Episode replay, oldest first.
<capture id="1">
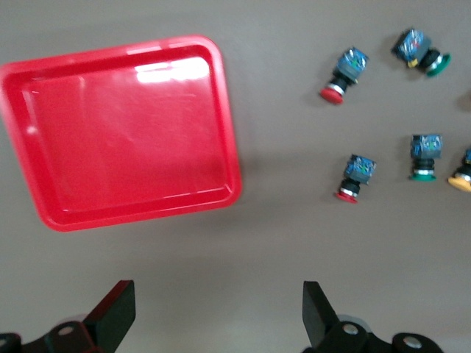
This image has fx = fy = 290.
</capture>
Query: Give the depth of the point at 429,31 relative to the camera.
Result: Around 44.3cm.
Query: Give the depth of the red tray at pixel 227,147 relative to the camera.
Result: Roughly 44.4cm.
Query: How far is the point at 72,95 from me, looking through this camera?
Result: About 43.7cm.
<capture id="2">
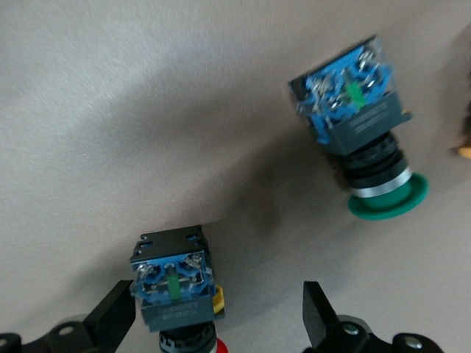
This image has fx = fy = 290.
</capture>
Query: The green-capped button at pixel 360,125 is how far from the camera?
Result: Depth: 12.3cm.
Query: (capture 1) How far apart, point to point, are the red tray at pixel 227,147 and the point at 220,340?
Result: About 39.2cm apart.
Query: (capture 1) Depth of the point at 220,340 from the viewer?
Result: It's 56.7cm away.
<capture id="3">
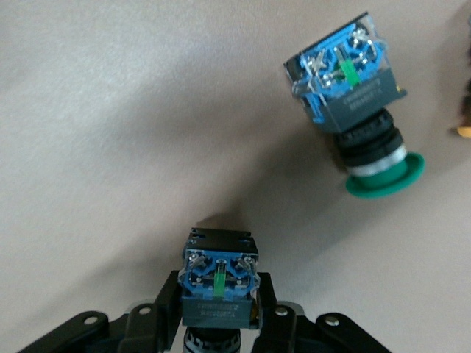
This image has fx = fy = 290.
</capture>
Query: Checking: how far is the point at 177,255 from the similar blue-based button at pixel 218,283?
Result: Approximately 4.3cm.
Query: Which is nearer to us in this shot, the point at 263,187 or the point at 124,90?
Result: It's the point at 124,90.
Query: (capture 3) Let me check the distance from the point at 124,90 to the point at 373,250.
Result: The distance is about 17.0cm.
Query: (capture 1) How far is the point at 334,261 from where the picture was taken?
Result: The depth is 53.4cm.
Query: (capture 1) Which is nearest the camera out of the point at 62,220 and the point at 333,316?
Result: The point at 333,316 sits closer.
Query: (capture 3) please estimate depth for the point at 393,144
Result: Depth: 12.9cm.
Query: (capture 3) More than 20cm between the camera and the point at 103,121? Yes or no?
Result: No
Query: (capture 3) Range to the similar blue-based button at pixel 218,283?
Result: The similar blue-based button at pixel 218,283 sits about 12.5cm away.
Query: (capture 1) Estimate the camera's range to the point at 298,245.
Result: 52.2cm, roughly.
